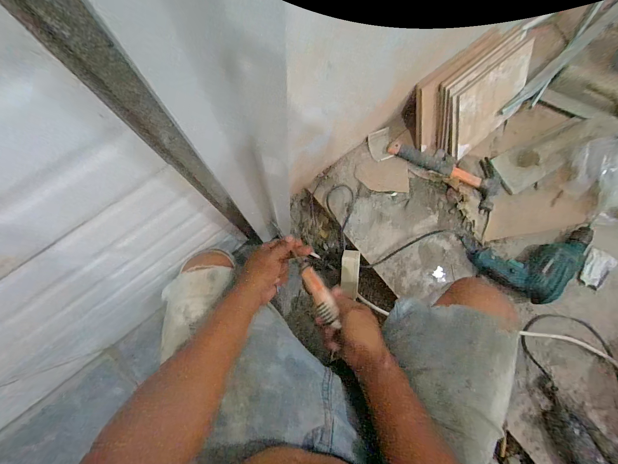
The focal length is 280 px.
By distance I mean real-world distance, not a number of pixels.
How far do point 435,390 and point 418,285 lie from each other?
348 millimetres

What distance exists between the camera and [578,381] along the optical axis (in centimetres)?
66.4

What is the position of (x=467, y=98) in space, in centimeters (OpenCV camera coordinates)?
(35.2, -29.8, 62.5)

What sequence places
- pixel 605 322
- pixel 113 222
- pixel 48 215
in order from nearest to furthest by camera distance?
pixel 48 215 < pixel 113 222 < pixel 605 322

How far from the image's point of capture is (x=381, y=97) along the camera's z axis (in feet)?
2.168

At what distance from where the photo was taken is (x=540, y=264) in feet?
2.181

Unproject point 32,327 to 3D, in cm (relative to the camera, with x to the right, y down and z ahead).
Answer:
(-30.9, 10.6, 31.5)

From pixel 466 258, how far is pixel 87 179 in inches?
28.96

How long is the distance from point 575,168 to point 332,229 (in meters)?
0.617

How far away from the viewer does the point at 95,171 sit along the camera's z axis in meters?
0.195

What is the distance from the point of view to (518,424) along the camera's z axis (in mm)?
652

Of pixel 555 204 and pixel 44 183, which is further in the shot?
pixel 555 204

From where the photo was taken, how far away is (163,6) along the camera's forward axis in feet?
0.372

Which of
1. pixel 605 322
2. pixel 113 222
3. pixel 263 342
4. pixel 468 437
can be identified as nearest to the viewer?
pixel 113 222

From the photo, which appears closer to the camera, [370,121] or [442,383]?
[442,383]

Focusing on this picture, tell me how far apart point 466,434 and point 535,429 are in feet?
1.624

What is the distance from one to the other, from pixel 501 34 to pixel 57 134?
0.842m

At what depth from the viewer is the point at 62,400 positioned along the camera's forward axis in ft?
1.984

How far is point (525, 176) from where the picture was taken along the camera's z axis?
733 millimetres

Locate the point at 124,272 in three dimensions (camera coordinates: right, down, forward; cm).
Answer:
(-24.1, 5.3, 36.8)

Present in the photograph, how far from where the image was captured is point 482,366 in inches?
14.16

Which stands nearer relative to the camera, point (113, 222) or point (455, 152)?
point (113, 222)

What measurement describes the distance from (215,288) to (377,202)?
1.458ft
